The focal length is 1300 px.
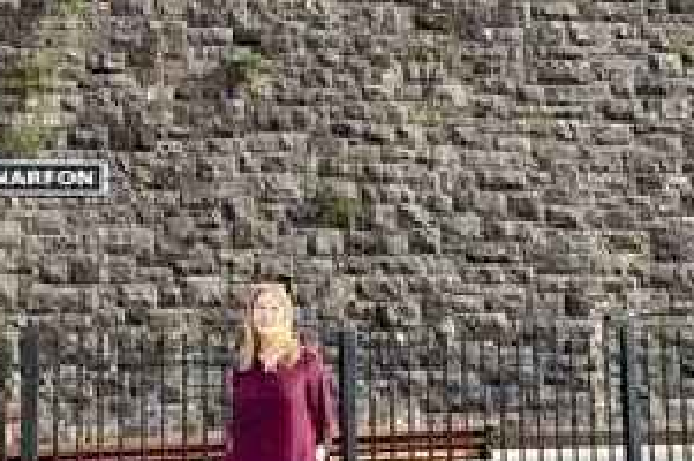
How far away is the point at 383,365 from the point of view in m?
17.1

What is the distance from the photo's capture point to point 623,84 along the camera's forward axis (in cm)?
1945

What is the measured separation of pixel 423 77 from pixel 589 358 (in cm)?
479

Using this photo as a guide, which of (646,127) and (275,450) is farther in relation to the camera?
(646,127)

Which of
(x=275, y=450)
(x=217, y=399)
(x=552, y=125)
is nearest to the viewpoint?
(x=275, y=450)

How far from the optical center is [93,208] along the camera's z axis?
1734cm

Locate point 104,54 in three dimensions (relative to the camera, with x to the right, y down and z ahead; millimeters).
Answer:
(-3384, -2465, 18038)

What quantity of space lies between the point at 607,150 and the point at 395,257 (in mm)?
3642

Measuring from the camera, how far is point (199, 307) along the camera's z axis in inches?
678

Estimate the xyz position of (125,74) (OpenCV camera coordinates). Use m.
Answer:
(-3.09, -2.17, 18.01)

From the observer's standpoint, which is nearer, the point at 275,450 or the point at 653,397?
the point at 275,450

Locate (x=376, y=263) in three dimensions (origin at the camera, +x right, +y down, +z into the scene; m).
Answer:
(0.41, 0.46, 17.87)

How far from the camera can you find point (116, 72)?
17986 millimetres

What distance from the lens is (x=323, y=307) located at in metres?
17.5

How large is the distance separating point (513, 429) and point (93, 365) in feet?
18.0

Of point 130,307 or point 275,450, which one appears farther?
point 130,307

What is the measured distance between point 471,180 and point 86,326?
18.9ft

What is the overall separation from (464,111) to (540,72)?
1.38m

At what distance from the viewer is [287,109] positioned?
18.3 m

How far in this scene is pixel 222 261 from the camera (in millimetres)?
17497

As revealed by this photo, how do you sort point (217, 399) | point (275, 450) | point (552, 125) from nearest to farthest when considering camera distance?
point (275, 450)
point (217, 399)
point (552, 125)

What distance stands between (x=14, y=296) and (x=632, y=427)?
10.1 m

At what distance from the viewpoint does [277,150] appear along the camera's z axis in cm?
1812
